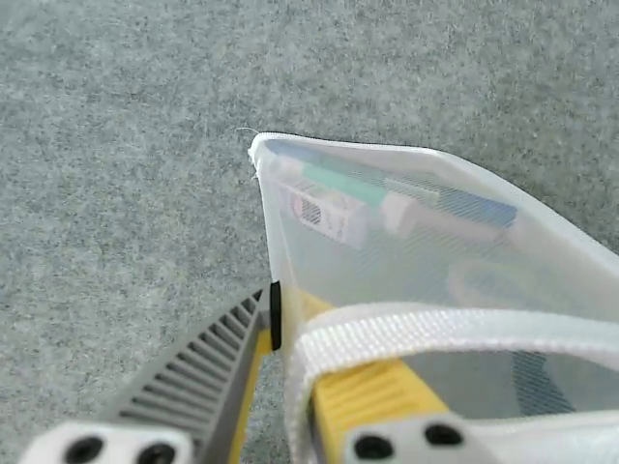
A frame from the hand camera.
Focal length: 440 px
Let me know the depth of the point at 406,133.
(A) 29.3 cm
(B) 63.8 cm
(A)
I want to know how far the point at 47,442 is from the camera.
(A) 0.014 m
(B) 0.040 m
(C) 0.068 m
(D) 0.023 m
(C)
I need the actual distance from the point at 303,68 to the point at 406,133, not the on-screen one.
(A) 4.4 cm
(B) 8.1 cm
(B)
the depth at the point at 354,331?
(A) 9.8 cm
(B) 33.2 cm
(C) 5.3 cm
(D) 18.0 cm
(A)
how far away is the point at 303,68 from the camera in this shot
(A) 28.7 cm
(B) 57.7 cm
(A)
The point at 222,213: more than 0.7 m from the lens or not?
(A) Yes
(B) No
(B)
